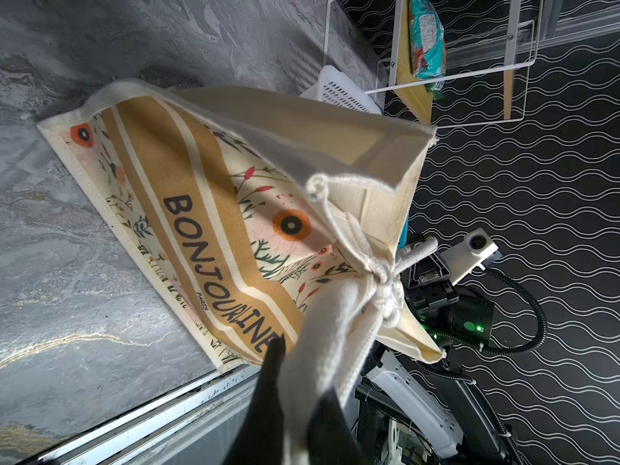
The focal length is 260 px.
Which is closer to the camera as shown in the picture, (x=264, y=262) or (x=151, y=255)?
(x=264, y=262)

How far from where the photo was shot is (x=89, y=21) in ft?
0.825

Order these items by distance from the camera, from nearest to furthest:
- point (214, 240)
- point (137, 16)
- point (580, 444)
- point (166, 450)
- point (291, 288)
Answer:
point (214, 240) → point (291, 288) → point (137, 16) → point (166, 450) → point (580, 444)

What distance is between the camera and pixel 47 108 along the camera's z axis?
0.762ft

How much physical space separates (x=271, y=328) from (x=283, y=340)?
0.161 m

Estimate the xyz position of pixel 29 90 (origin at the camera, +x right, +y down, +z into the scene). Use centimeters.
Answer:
(-26.0, -12.2, 22.2)

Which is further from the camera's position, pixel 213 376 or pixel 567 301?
pixel 567 301

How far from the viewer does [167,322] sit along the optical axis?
13.14 inches

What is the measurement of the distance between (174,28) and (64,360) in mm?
380

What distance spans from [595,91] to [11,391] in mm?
1147

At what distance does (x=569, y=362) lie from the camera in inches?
26.02

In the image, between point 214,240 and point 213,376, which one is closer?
point 214,240

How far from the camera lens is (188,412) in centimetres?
36.3

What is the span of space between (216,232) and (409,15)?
0.629 metres

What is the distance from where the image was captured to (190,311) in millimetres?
353

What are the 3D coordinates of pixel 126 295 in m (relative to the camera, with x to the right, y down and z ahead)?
(-0.214, 0.069, 0.296)

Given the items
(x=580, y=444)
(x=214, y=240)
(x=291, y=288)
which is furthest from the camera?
(x=580, y=444)

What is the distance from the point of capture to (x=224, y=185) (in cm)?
16.3

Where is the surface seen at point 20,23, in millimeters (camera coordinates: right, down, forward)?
(-263, -177, 214)

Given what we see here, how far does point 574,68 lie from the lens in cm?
66.9

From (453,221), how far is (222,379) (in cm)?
74.5

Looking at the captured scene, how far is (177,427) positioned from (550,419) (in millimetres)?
843

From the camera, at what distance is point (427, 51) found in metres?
0.550
